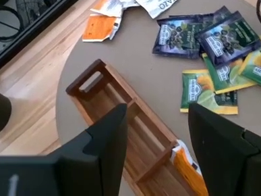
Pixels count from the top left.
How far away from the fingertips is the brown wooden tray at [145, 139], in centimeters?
21.2
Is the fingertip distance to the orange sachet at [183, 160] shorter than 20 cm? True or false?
true
